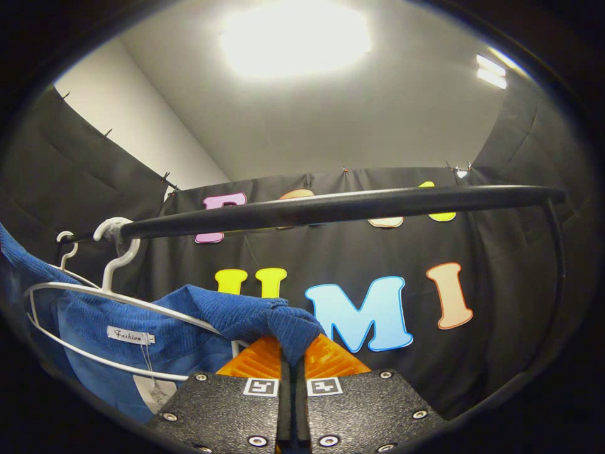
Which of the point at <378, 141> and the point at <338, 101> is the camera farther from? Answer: point at <378, 141>
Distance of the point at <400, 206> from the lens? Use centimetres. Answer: 10
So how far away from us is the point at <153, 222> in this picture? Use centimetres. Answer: 13
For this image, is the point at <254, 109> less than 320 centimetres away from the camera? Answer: Yes
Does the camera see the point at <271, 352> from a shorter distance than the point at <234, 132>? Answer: Yes
